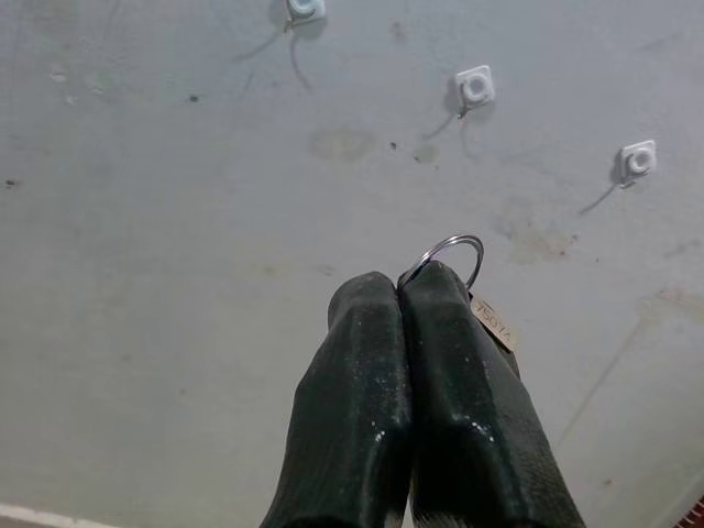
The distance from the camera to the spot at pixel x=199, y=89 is 19.0in.
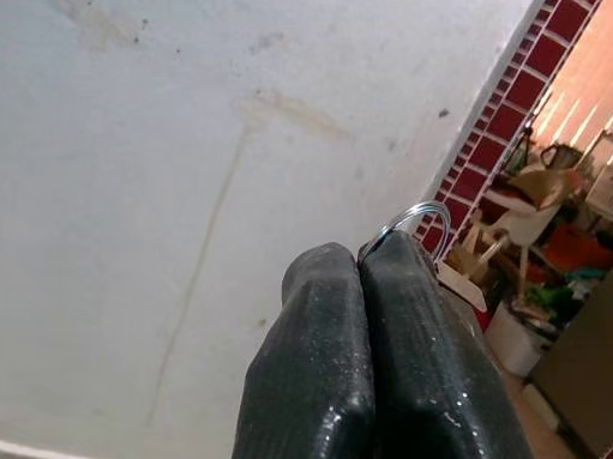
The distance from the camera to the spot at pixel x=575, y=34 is 23.8in.
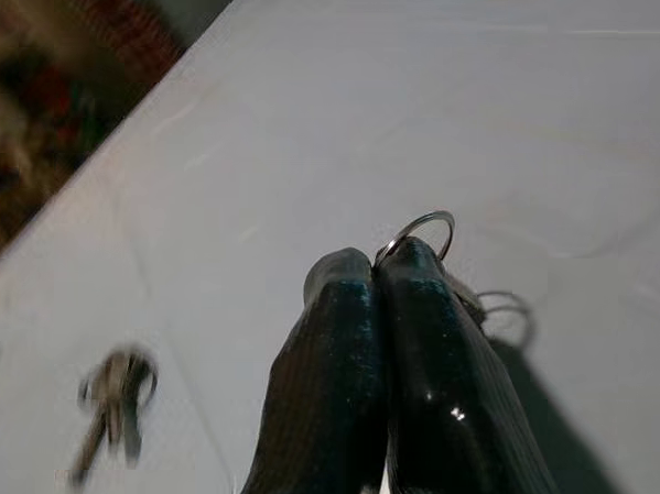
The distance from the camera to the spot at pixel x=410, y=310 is 2.7in.
